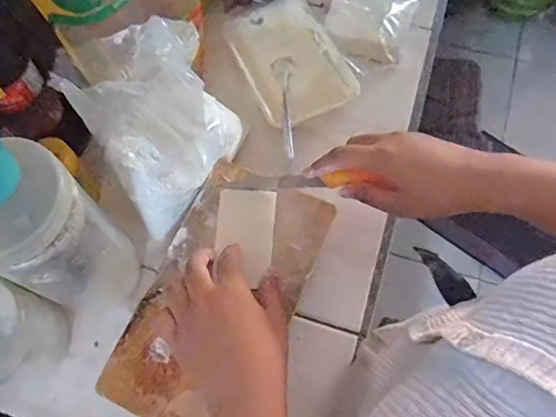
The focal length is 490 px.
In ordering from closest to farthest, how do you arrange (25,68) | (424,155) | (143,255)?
(424,155) < (25,68) < (143,255)

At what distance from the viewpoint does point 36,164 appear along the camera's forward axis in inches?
12.91

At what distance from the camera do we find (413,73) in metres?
0.605

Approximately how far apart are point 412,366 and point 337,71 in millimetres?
382

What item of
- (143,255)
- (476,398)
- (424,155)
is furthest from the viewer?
(143,255)

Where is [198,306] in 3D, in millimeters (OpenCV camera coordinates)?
(-63, 77, 388)

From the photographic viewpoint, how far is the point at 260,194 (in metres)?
0.485

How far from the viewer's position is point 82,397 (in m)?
0.476

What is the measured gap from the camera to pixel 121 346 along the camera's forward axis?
436mm

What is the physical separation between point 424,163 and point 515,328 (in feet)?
0.645

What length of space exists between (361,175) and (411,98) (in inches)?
8.72

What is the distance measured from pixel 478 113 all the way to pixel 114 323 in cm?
145.8

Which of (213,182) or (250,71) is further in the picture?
(250,71)

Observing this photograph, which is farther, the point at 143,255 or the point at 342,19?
the point at 342,19

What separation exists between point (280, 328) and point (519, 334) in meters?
0.200

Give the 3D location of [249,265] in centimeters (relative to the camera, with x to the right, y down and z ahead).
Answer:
(-2.7, 5.3, 45.3)

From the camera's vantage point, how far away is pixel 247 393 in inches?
13.98

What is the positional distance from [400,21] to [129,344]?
0.474 meters

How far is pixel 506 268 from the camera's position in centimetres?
49.5

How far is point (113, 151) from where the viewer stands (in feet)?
1.481

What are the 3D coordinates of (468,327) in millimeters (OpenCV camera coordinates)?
(101, 63, 267)

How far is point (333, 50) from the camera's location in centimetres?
58.7

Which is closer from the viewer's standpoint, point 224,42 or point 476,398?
point 476,398
